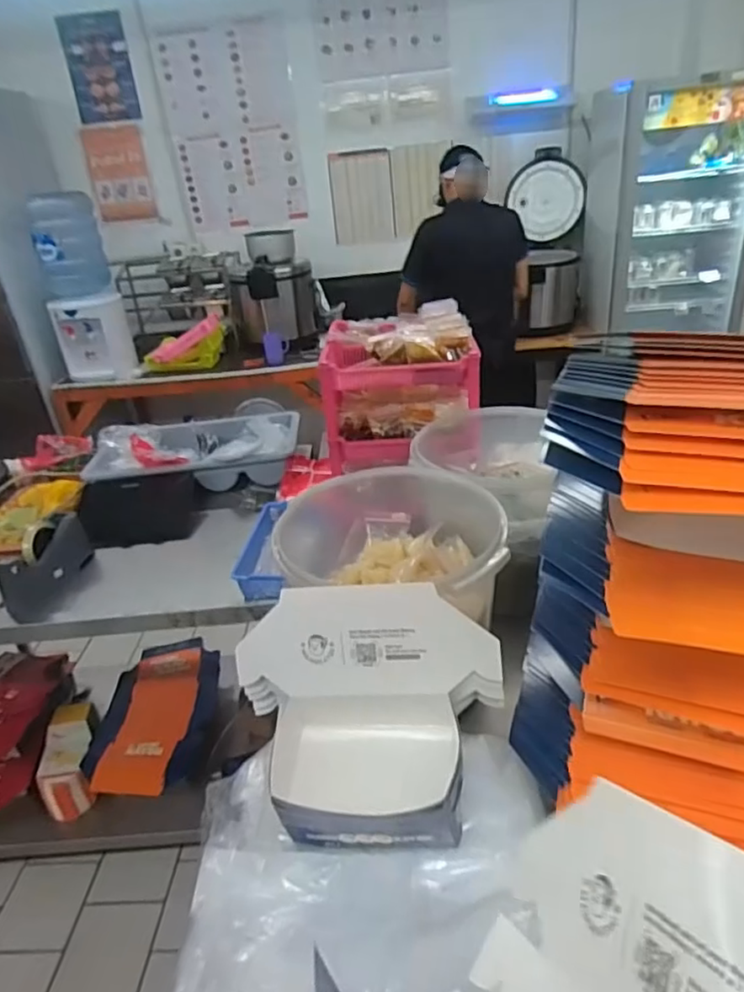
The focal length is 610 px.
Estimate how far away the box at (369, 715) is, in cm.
63.8
